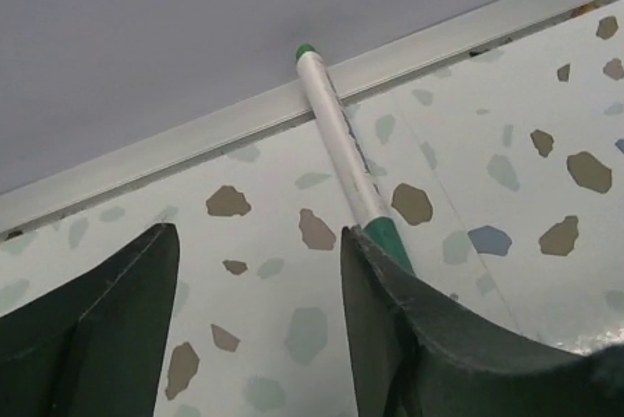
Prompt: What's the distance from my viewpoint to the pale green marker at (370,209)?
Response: 21.7 cm

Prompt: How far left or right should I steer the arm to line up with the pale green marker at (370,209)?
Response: 4.1 cm to the right

